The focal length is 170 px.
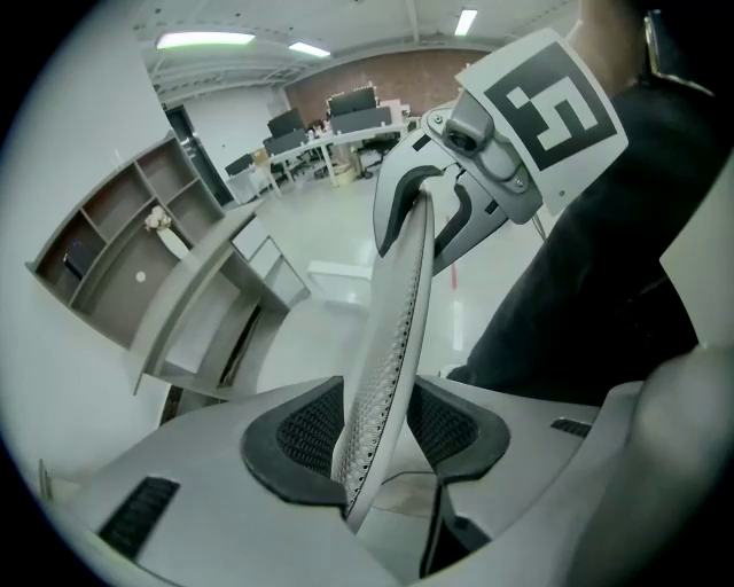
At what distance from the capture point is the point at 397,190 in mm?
126

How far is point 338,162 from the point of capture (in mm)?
2288

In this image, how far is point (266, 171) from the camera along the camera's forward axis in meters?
2.411

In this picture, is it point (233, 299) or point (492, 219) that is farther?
point (233, 299)

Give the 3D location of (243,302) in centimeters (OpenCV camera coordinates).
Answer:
(-77.5, 5.6, 92.7)

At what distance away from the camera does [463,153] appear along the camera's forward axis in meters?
0.084

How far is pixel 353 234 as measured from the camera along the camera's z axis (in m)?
1.636

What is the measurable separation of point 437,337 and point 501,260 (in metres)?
0.808

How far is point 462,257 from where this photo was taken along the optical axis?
116.0 centimetres

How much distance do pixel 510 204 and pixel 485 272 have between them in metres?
1.197

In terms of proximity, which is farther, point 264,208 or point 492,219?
point 264,208

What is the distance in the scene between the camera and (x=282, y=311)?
1099mm

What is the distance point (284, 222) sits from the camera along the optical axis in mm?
2090

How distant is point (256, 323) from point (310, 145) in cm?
243.3

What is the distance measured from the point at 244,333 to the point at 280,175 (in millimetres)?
3796

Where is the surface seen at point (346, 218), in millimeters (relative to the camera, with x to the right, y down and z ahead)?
(-257, -834, 1834)

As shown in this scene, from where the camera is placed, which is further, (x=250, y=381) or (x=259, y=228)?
(x=250, y=381)
